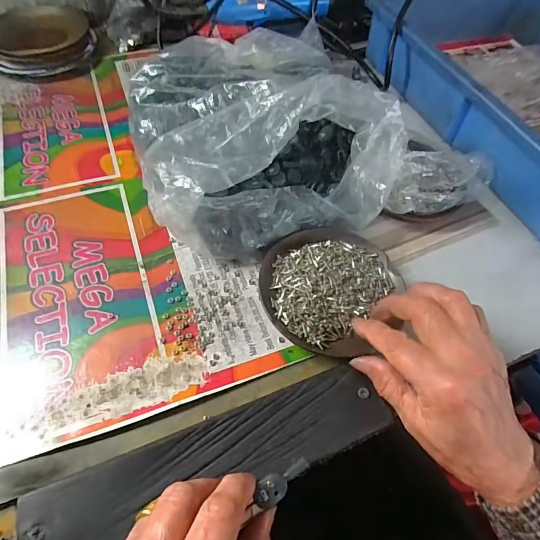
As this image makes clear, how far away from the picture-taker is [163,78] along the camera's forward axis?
1.298 feet

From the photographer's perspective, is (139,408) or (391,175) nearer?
(139,408)

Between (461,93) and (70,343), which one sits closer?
(70,343)

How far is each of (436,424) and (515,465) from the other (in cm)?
4.9

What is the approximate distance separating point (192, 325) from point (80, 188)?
0.599 ft

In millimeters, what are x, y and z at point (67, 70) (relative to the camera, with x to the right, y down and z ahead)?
(-247, -244, 466)

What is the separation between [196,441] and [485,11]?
677mm

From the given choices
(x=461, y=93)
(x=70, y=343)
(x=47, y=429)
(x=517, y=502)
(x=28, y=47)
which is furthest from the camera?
(x=28, y=47)

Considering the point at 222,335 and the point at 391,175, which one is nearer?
the point at 222,335

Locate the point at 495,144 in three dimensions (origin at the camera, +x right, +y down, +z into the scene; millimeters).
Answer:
(220, -122, 371)

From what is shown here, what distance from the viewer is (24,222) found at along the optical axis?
33.6 centimetres

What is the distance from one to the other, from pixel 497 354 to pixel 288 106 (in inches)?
9.91

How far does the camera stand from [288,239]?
12.83 inches

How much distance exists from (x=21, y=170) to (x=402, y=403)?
395mm

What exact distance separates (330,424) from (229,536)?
10.4 cm

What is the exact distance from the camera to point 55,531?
0.21 metres

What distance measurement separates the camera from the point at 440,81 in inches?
16.28

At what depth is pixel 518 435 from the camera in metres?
0.23

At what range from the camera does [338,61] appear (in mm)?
526

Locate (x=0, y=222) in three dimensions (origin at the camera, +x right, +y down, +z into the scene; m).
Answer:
(-0.238, -0.042, 0.336)

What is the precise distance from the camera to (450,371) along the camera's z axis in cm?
22.3

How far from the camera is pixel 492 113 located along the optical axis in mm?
357

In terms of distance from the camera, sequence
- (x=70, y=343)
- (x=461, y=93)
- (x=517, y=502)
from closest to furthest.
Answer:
(x=517, y=502) < (x=70, y=343) < (x=461, y=93)
